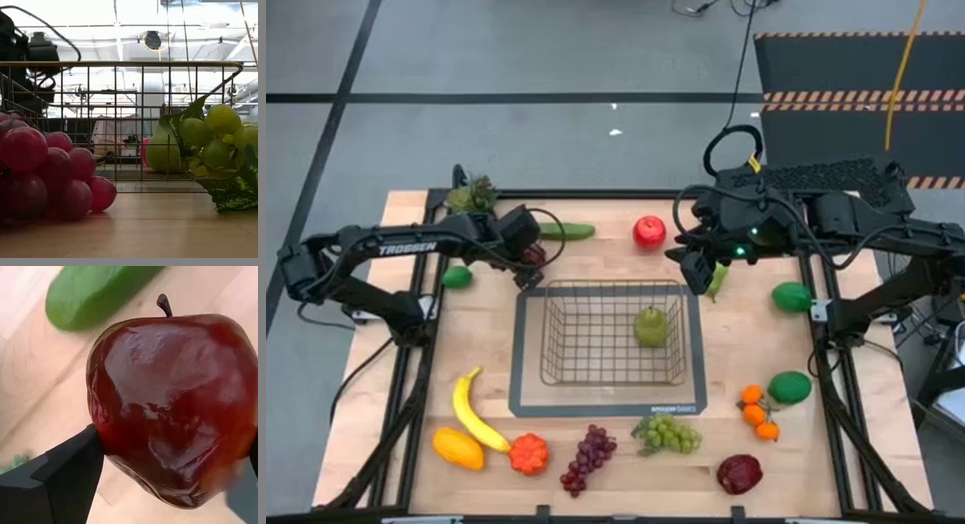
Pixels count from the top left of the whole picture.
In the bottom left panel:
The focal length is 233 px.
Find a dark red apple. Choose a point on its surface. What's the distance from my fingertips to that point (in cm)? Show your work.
Where the fingertips would meet: pixel (175, 437), depth: about 11.0 cm
Dark red apple: pixel (175, 406), depth: about 8.2 cm
Ahead = object depth - fingertip depth = 8.2 - 11.0 = -2.8 cm
Right of the fingertips: about -0.2 cm
Down from the fingertips: about -1.6 cm
Distance = sqrt(ahead^2 + right^2 + down^2) = sqrt((-2.8)^2 + (-0.2)^2 + (-1.6)^2) = 3.2 cm
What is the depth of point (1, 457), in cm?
17.4
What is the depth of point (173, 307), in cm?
15.8
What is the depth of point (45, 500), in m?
0.060
